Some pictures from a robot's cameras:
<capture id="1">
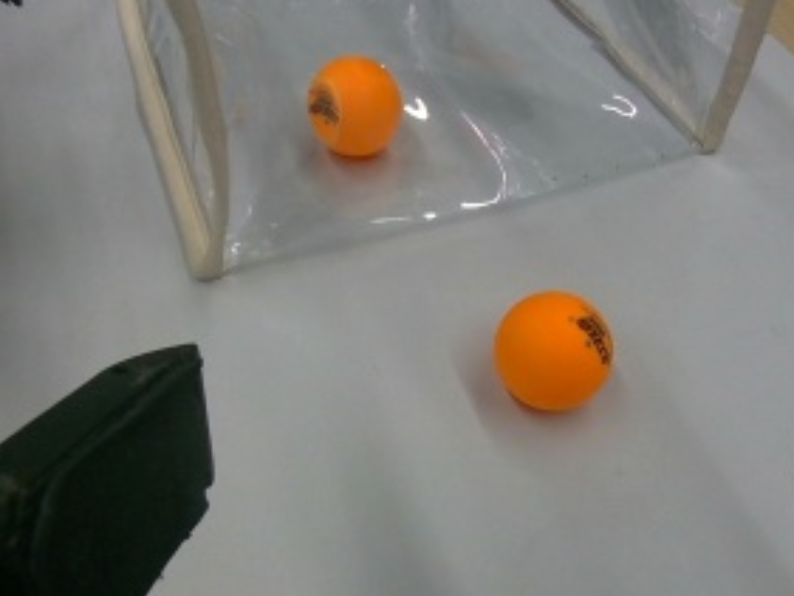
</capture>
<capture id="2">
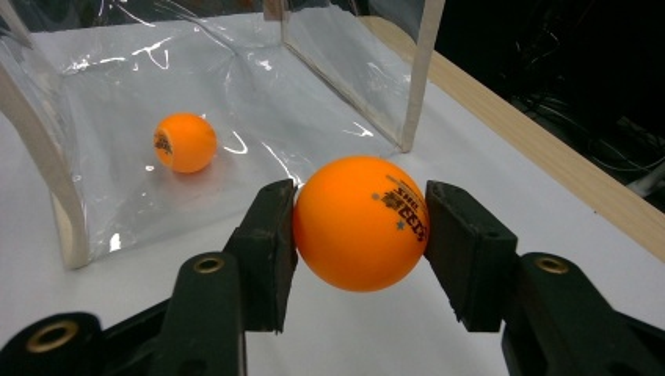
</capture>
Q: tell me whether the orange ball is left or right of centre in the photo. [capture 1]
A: right
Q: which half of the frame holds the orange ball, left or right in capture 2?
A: left
